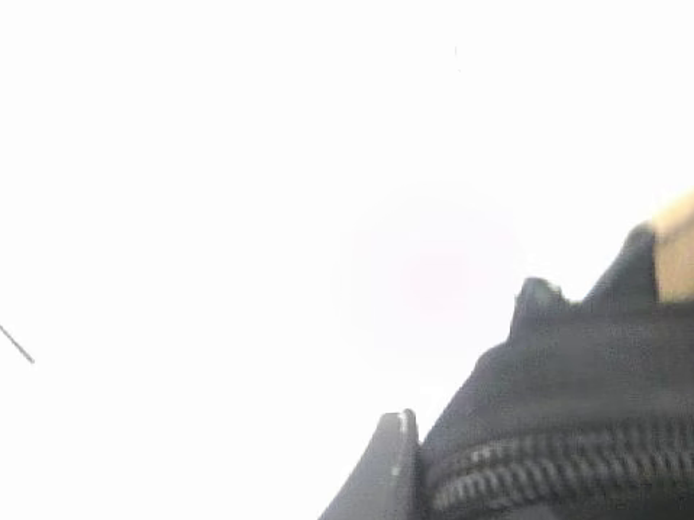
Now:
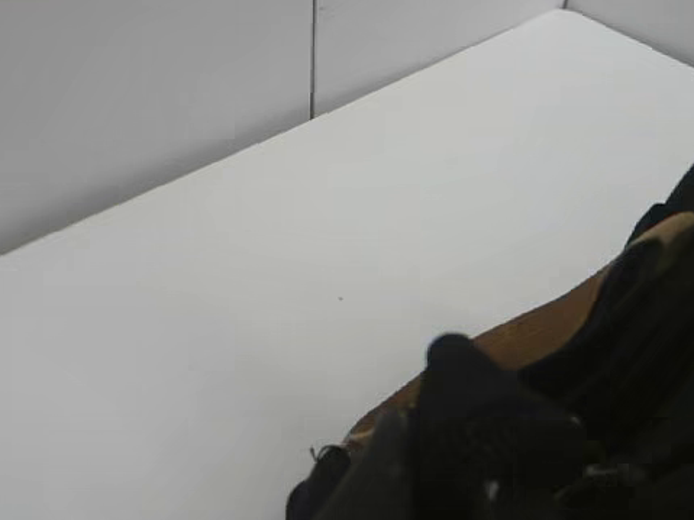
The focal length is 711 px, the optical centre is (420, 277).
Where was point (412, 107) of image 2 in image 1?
out of view
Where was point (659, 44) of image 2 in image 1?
out of view
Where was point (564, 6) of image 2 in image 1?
out of view
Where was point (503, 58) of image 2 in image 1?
out of view
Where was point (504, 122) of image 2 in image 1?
out of view
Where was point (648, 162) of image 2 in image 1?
out of view
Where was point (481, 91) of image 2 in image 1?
out of view
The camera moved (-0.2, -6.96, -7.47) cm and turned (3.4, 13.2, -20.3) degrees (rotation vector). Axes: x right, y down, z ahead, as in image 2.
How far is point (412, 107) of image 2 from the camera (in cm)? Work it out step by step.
In image 1: out of view, so can't triangulate
Depth by eye ≈ 69.6 cm
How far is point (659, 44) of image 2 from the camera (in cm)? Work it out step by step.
In image 1: out of view, so can't triangulate
Depth by eye ≈ 87.4 cm
